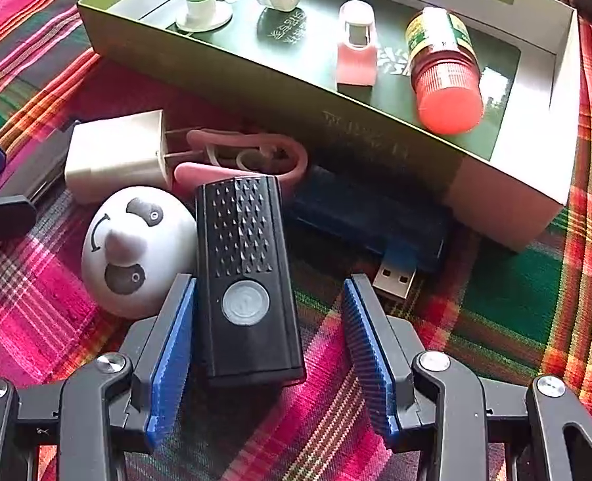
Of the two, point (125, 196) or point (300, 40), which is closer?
point (125, 196)

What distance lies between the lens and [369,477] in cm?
10.6

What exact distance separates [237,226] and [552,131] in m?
0.143

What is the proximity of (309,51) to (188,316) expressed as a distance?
0.481 ft

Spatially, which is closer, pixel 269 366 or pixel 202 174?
pixel 269 366

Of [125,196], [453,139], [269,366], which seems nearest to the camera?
[269,366]

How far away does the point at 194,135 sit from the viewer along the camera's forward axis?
14.7cm

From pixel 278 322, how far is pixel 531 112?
159 millimetres

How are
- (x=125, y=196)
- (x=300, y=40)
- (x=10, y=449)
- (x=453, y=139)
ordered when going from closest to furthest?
1. (x=10, y=449)
2. (x=125, y=196)
3. (x=453, y=139)
4. (x=300, y=40)

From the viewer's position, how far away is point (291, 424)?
0.114 metres

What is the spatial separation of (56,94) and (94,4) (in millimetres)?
56

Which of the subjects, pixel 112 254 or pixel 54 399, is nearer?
pixel 54 399

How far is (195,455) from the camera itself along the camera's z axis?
0.109 metres

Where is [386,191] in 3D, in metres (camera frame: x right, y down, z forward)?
(0.031, -0.016, 0.136)

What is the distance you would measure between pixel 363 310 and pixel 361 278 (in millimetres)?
15

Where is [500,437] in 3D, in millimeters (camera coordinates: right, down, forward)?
(45, 45, 73)

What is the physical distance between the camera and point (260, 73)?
137 mm

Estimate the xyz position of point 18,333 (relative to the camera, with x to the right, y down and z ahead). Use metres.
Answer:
(-0.103, 0.039, 0.124)

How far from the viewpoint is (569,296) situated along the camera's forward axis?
0.416 ft

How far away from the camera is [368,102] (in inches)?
6.68

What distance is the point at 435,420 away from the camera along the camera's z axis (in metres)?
0.070

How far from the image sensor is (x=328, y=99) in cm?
13.0

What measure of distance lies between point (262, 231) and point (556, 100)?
159 millimetres
